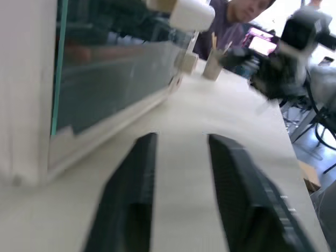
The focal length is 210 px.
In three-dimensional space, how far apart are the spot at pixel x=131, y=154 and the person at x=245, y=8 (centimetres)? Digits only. 121.4
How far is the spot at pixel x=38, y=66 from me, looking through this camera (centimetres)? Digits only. 10.9
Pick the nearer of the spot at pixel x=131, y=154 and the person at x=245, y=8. spot at pixel x=131, y=154
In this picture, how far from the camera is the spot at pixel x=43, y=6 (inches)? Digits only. 3.8
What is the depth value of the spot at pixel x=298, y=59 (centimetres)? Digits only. 28.7
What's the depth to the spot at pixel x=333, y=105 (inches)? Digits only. 13.3
